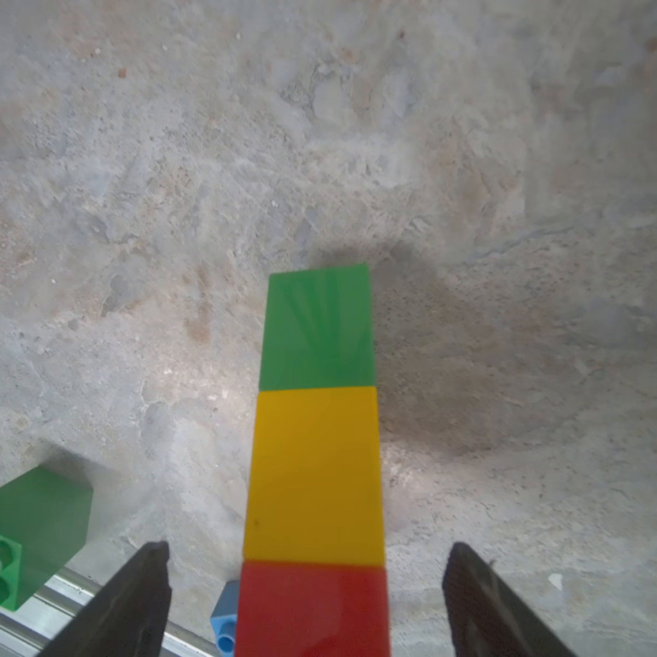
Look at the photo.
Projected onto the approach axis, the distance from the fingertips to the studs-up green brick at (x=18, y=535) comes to 3.6 centimetres.
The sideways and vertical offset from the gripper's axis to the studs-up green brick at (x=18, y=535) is 11.4 centimetres left and 4.0 centimetres down.
